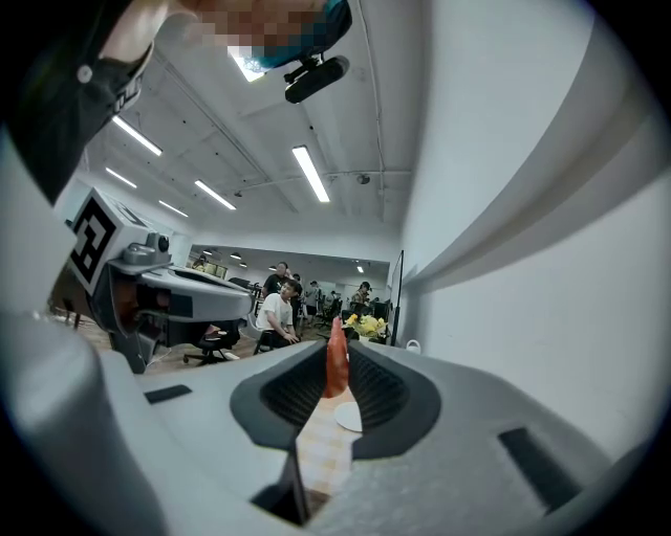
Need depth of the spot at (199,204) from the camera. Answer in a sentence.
Relative to the camera, the spot at (199,204) sits at a depth of 492cm.
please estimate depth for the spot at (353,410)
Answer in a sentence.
The spot at (353,410) lies at roughly 43cm from the camera.
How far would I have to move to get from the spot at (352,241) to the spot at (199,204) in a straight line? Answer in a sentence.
The actual distance between the spot at (352,241) and the spot at (199,204) is close to 619cm.
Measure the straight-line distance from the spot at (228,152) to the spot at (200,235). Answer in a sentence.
The distance of the spot at (228,152) from the spot at (200,235) is about 475cm.
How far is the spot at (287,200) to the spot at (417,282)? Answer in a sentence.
In the real scene, the spot at (287,200) and the spot at (417,282) are separated by 359cm, point to point.
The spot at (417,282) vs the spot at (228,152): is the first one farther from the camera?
No.
